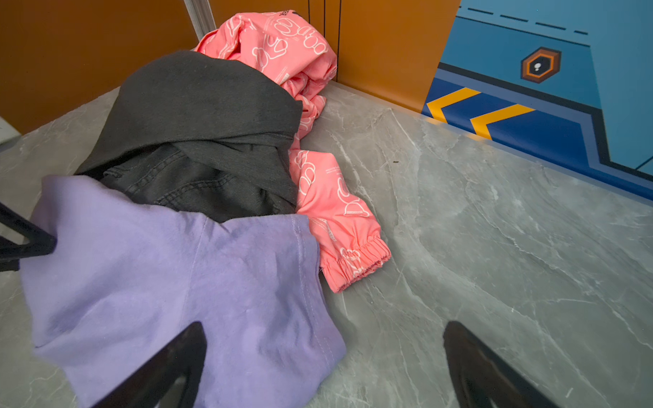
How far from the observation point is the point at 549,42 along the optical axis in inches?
12.91

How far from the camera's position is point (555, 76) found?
347 mm

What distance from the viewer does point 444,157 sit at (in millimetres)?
399

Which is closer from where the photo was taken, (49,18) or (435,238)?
(435,238)

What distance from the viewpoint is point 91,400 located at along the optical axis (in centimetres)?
20.9

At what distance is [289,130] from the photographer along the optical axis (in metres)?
0.321

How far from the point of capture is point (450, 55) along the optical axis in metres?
0.401

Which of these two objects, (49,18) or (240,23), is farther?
(49,18)

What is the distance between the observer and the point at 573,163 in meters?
0.404

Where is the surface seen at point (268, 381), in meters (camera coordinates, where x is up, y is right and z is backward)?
(-0.141, -0.049, -0.210)

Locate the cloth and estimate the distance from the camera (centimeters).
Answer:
(156, 285), 21.2 centimeters

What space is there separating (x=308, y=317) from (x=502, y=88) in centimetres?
44.4

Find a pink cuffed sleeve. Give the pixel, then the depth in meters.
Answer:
[346,248], 0.287 meters

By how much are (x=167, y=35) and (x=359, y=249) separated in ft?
2.351

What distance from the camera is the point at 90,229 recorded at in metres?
0.213

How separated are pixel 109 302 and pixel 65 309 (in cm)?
3.2

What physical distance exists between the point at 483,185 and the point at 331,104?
11.91 inches

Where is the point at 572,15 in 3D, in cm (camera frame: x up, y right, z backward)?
(22.5, 31.4, -30.2)

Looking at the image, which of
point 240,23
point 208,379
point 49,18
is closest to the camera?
point 208,379
